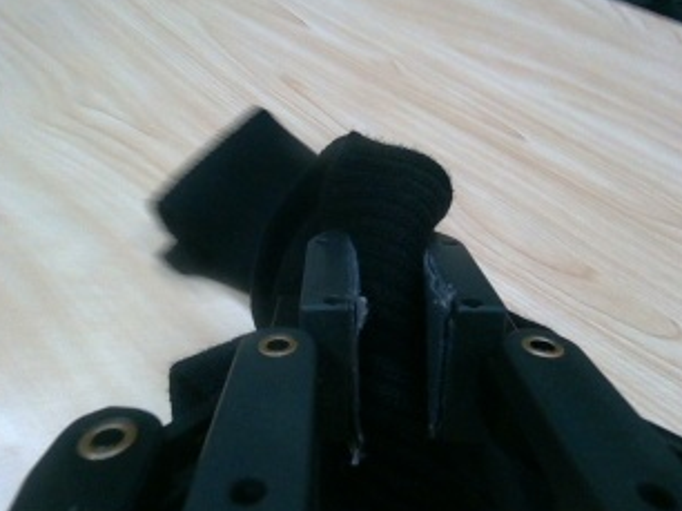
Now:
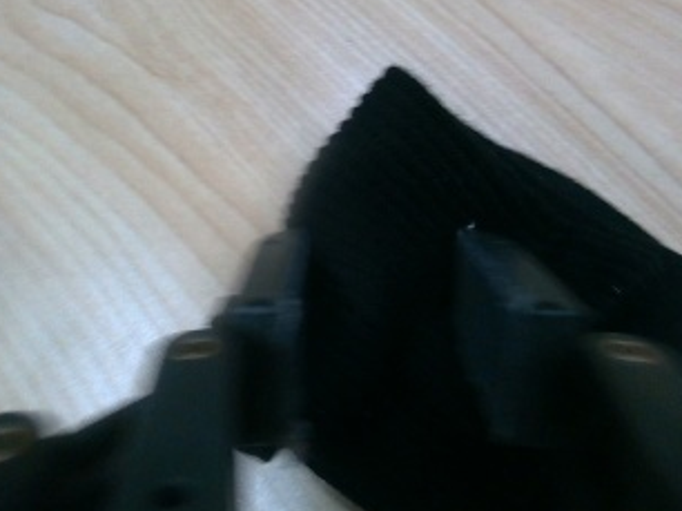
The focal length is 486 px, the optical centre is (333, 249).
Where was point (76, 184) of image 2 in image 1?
[105, 182]
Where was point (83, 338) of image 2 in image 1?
[108, 246]
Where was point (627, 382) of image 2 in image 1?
on the gripper
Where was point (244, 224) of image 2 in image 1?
hidden
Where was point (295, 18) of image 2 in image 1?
[224, 112]
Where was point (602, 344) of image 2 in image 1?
on the gripper
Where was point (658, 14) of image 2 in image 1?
[397, 112]
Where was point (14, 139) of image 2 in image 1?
[68, 163]
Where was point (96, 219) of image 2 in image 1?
[116, 196]
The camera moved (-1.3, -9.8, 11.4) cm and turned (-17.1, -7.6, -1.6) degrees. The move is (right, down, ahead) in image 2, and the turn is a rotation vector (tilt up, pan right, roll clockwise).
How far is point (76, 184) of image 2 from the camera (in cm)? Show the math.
In image 1: (105, 182)
Lens distortion: small
With the camera's turn undone = (105, 182) rotated by (17.1, 7.6, 1.6) degrees = (167, 25)
Disparity in y = 25 − 184 = -159 px
Pixels from centre = 25 − 249 = -224 px
Depth = (focal length × move down − pixels from centre × move ahead) ÷ disparity = (486 × (-9.8) − (-224) × 11.4) ÷ (-159) = (-4762.8 − (-2553.6)) ÷ (-159) = -2209.2 ÷ (-159) = 13.9 cm
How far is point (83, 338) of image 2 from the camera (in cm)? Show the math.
In image 1: (108, 246)
Lens distortion: small
With the camera's turn undone = (108, 246) rotated by (17.1, 7.6, 1.6) degrees = (176, 95)
Disparity in y = 95 − 338 = -243 px
Pixels from centre = 95 − 249 = -154 px
Depth = (focal length × move down − pixels from centre × move ahead) ÷ disparity = (486 × (-9.8) − (-154) × 11.4) ÷ (-243) = (-4762.8 − (-1755.6)) ÷ (-243) = -3007.2 ÷ (-243) = 12.4 cm
